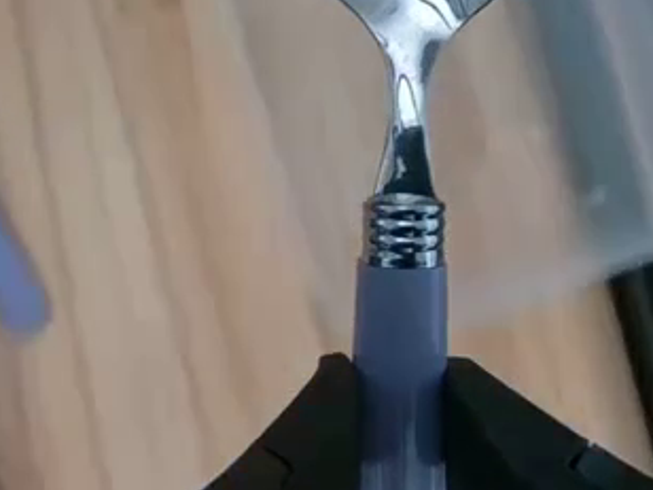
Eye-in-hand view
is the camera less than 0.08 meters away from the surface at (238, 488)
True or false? True
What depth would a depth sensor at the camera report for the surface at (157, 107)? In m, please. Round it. 0.29 meters
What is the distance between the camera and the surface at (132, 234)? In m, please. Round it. 0.28 meters
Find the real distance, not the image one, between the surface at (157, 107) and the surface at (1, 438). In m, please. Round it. 0.15 meters
